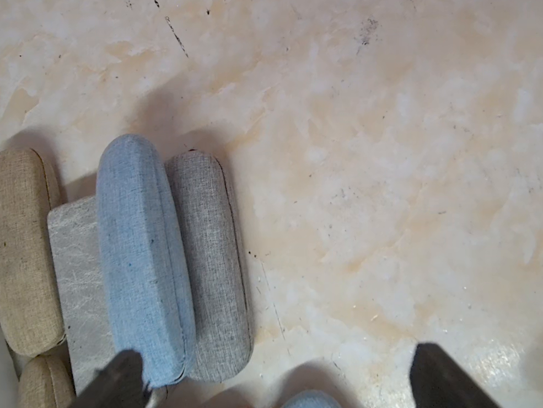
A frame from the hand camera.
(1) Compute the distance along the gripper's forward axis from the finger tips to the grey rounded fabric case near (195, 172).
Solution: 0.191 m.
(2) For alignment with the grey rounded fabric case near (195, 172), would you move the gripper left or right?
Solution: Left.
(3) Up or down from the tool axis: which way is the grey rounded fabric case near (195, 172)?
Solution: Down.
